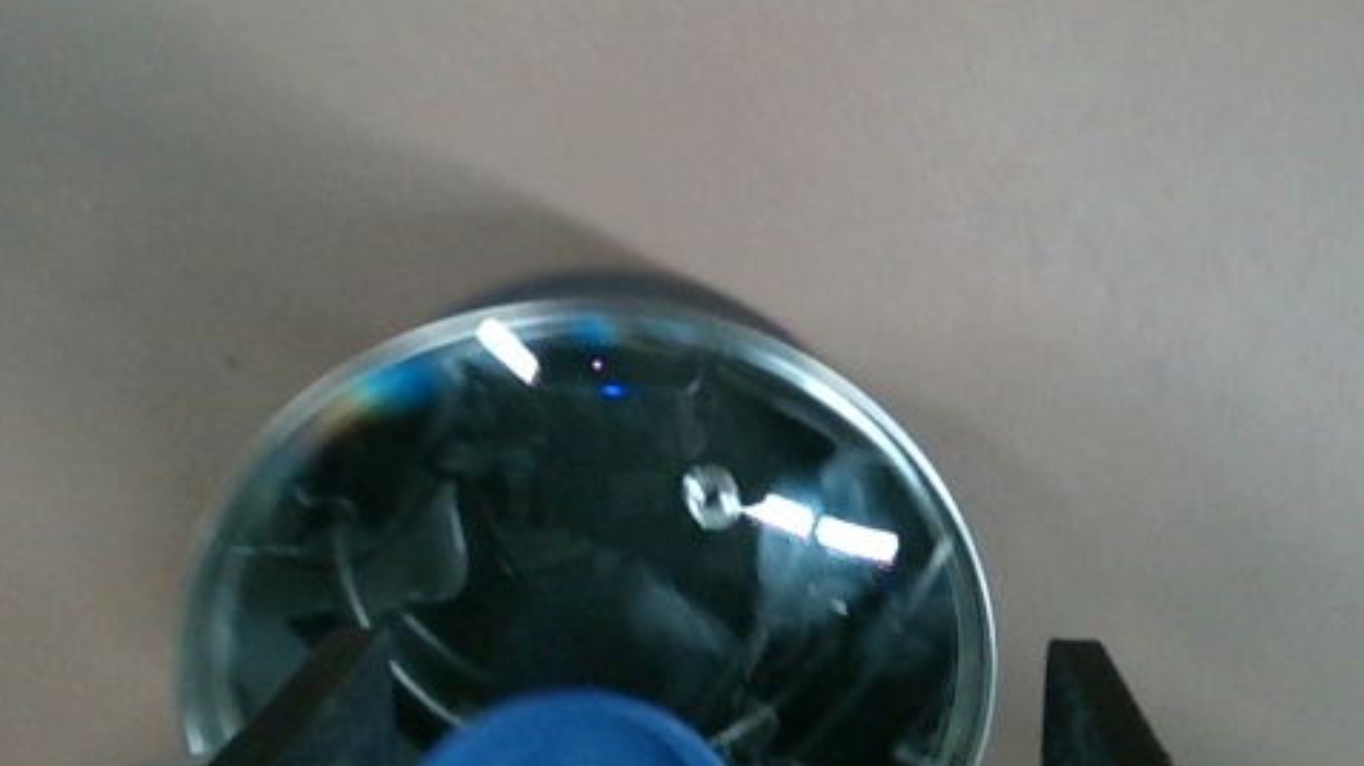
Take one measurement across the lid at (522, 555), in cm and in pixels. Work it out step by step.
True size ≈ 16.1 cm
Endpoints: (258, 451), (981, 736)
Apparent size = sqrt((981 - 258)^2 + (736 - 451)^2) = 777 px
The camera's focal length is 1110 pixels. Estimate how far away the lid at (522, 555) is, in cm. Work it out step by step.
Depth = focal length * true size / apparent size = 1110 * 16.1 / 777 = 23.0 cm
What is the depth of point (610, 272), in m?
0.302
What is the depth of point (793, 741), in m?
0.289
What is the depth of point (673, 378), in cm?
23.9
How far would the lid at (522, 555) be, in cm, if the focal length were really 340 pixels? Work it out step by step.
Depth = focal length * true size / apparent size = 340 * 16.1 / 777 = 7.0 cm
